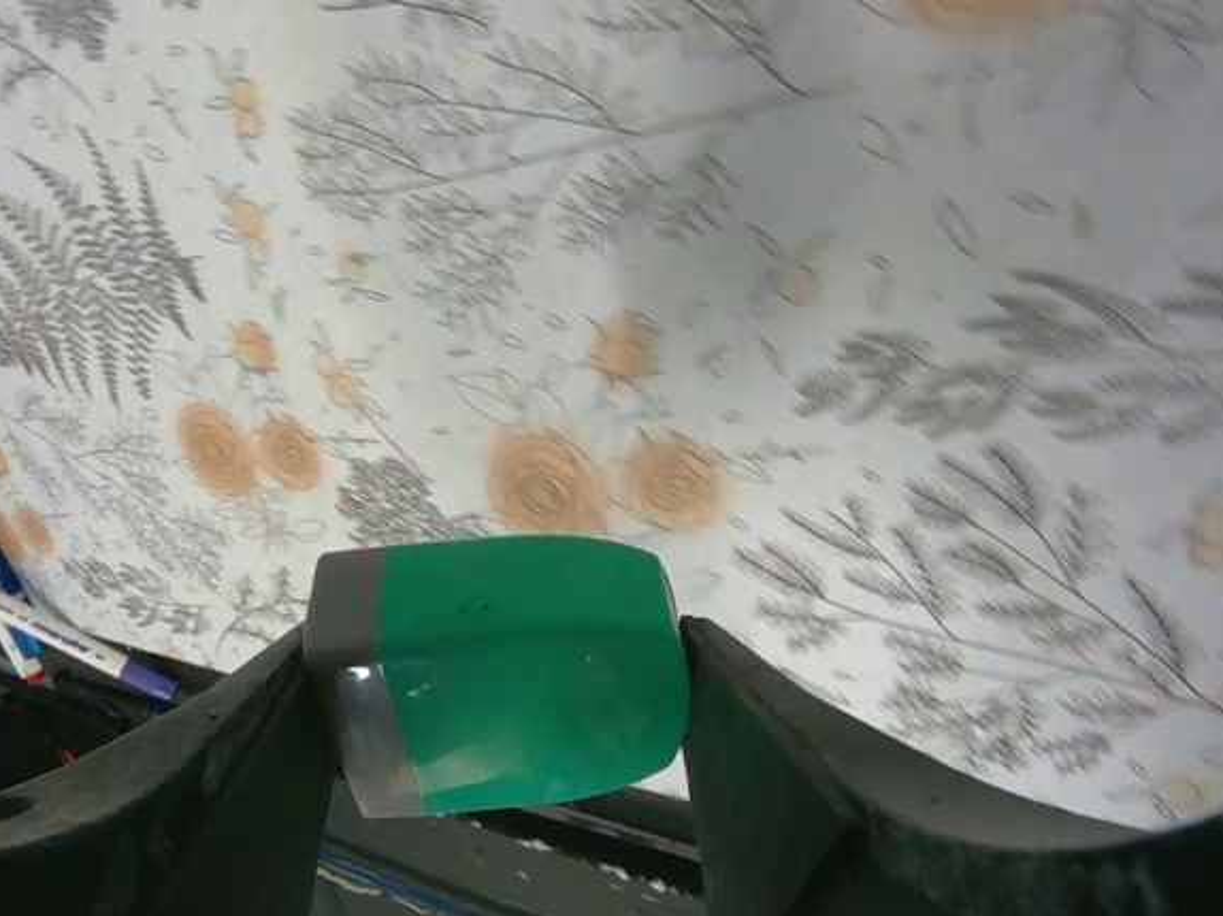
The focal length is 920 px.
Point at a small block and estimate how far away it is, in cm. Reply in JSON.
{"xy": [508, 672], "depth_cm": 12.7}
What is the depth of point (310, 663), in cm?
12.3
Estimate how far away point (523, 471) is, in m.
0.28
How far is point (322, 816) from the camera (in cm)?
12.7
